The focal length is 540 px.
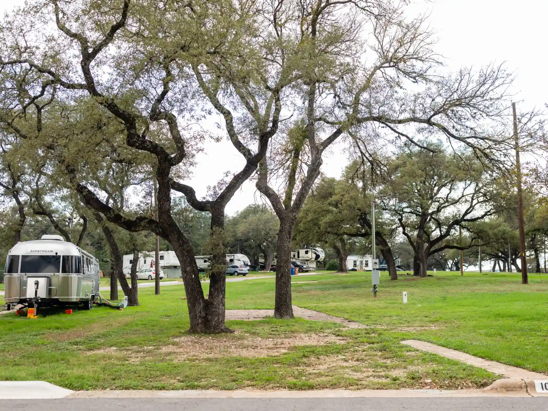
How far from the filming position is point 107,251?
5388 centimetres

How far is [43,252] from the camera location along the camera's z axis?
20.0 m

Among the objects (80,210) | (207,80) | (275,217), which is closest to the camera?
(207,80)

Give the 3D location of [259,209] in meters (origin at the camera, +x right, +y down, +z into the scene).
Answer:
(-0.55, 0.14, 20.58)

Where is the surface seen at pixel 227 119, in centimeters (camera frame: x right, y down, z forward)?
(-131, -243, 1519)

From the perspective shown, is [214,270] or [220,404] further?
[214,270]

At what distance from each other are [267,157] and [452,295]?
1475 centimetres

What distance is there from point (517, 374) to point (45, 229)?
6077 centimetres

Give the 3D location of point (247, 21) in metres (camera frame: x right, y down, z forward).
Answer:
(-0.68, -4.64, 13.53)

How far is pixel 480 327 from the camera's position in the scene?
45.6ft

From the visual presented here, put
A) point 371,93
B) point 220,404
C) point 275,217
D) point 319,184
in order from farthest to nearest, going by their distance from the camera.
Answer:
point 275,217 > point 319,184 > point 371,93 > point 220,404

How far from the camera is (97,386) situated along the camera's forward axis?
7.91 meters

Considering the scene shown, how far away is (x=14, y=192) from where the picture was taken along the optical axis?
24712 mm

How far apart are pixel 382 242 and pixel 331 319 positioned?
2267 centimetres

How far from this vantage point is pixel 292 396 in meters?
7.29

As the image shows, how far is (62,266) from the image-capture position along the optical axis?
1997cm

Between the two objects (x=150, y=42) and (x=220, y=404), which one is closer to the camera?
(x=220, y=404)

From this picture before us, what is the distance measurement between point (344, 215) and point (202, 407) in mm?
29901

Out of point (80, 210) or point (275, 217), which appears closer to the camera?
point (80, 210)

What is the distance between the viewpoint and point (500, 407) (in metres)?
6.64

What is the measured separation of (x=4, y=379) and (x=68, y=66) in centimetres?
885

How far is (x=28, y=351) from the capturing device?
37.5 ft

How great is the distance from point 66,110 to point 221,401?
11.9 meters
